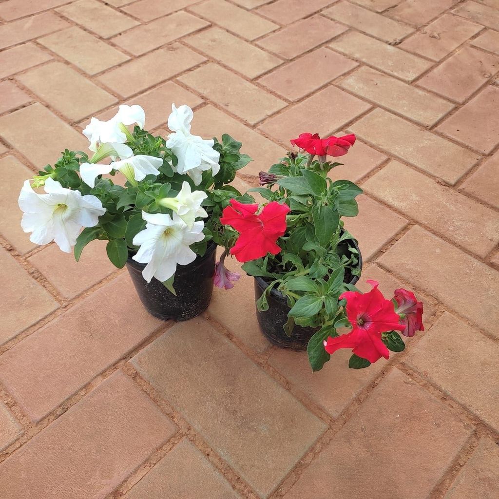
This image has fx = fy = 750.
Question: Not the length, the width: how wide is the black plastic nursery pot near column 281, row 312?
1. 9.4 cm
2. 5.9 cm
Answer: 1.

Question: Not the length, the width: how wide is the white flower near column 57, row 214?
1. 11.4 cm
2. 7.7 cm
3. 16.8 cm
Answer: 2.

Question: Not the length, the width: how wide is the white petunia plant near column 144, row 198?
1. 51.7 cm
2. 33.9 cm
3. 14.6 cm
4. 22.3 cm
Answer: 4.

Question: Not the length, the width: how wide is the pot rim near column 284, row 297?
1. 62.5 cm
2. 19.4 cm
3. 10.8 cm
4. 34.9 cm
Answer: 3.

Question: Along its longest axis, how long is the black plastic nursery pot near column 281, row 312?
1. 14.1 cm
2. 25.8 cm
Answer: 1.

